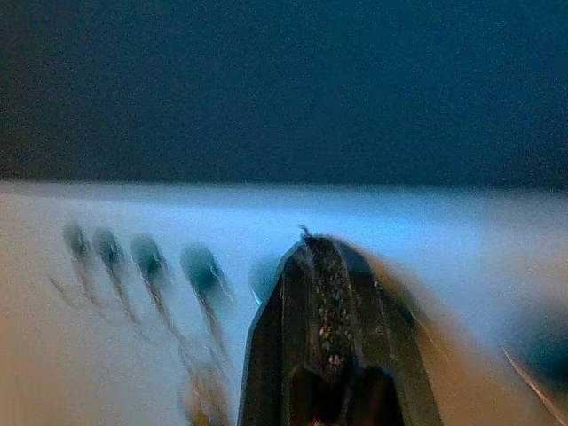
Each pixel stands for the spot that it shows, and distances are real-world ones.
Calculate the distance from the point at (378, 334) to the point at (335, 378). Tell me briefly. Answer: I get 0.013 m.
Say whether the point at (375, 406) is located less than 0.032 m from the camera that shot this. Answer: nope
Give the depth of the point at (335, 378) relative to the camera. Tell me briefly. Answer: Roughly 0.067 m.
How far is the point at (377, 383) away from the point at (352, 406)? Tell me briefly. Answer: About 0.007 m apart.
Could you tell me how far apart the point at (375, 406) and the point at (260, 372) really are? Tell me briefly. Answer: Roughly 0.022 m in a straight line.
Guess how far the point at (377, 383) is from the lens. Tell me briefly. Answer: Around 0.067 m.
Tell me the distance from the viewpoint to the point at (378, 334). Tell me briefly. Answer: The depth is 0.073 m.
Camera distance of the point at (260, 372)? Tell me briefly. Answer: I'd estimate 0.068 m.
